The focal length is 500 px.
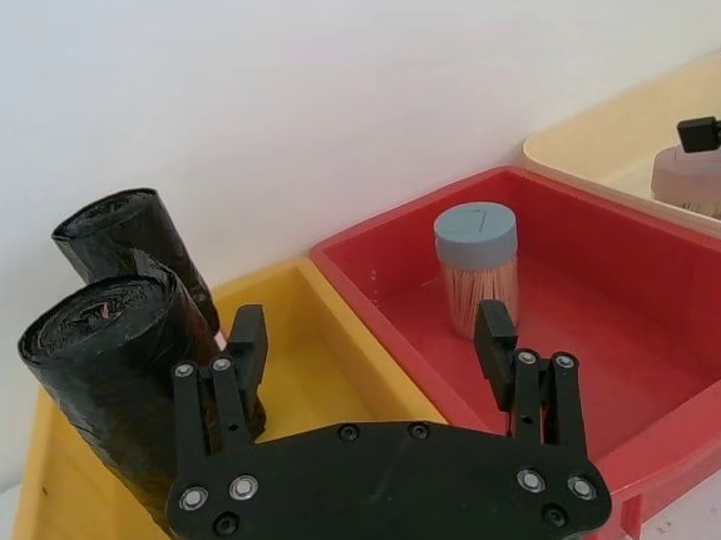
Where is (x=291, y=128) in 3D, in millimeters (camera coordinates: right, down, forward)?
(-45, -93, 324)

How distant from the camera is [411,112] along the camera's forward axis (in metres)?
0.368

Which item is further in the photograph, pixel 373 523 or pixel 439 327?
pixel 439 327

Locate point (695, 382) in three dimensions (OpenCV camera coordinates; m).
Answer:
(0.192, 0.065, 0.281)

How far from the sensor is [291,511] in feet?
0.326

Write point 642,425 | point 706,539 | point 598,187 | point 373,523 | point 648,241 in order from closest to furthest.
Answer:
1. point 373,523
2. point 706,539
3. point 642,425
4. point 648,241
5. point 598,187

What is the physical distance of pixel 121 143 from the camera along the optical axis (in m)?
0.276

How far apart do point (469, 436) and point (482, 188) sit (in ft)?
1.024

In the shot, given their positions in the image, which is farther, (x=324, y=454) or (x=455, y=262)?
(x=455, y=262)

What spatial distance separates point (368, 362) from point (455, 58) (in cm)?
24.8

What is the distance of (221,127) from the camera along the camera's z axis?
0.300 metres

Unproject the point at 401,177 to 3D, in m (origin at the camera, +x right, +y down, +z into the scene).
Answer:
(0.032, -0.072, 0.383)

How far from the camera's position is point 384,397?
0.831ft

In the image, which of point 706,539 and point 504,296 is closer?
point 706,539

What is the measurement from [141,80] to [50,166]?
0.068m

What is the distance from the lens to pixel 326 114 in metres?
0.334

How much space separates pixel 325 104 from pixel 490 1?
15.7 cm

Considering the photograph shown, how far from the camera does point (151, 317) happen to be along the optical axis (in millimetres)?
146

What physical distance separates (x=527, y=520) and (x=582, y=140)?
0.439 metres

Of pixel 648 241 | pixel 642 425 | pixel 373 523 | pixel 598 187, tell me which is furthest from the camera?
pixel 598 187

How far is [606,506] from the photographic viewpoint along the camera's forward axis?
102 mm

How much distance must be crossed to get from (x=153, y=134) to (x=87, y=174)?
1.70 inches

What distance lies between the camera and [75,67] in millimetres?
254
